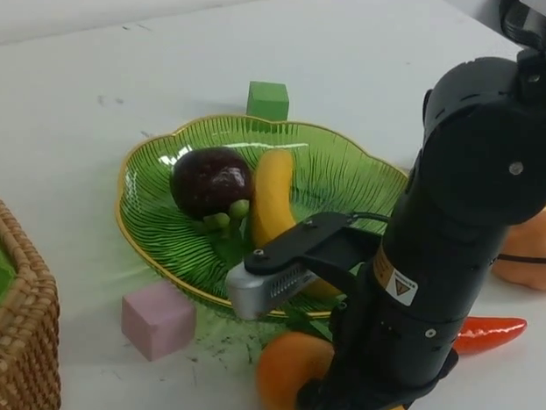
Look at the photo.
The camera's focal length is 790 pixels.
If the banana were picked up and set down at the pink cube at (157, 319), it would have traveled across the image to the left.
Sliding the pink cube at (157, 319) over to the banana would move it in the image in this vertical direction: up.
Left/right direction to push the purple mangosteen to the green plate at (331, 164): right.
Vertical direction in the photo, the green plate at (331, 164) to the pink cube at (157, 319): down.
